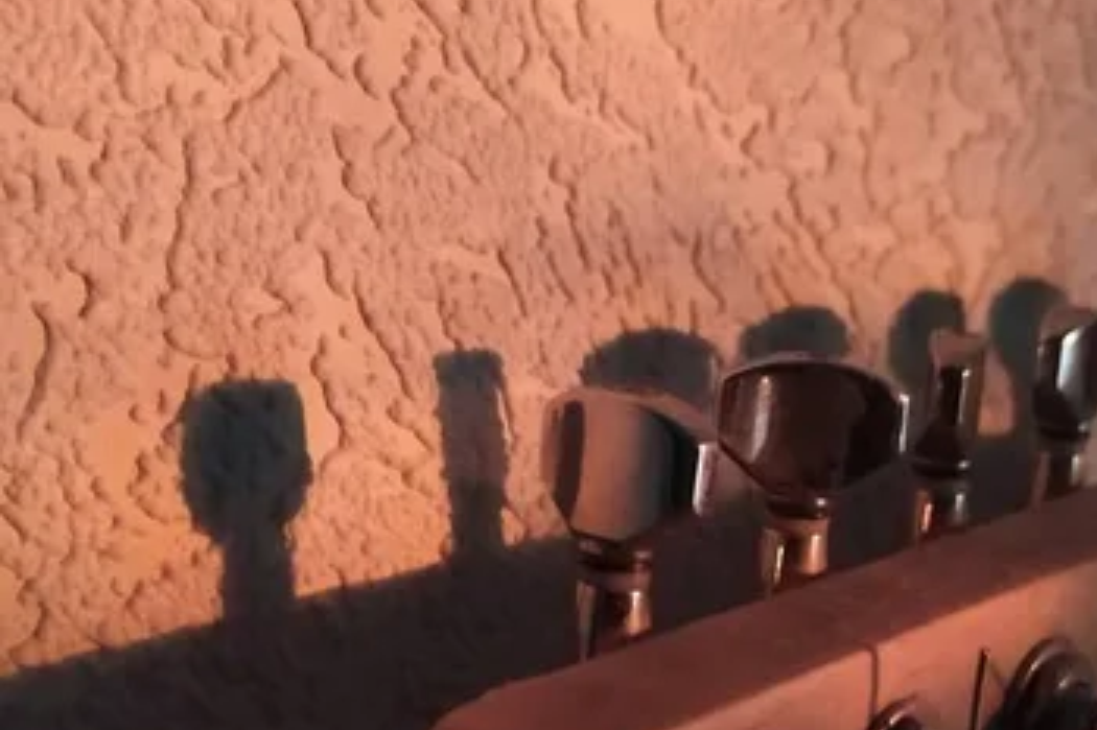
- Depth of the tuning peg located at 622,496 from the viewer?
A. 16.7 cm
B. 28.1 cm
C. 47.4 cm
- B. 28.1 cm
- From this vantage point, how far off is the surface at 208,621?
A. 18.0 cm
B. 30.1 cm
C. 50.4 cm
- B. 30.1 cm
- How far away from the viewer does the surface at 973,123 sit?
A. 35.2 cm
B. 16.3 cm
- A. 35.2 cm
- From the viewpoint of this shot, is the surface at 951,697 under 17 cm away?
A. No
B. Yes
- A. No
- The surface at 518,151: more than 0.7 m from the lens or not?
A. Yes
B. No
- B. No
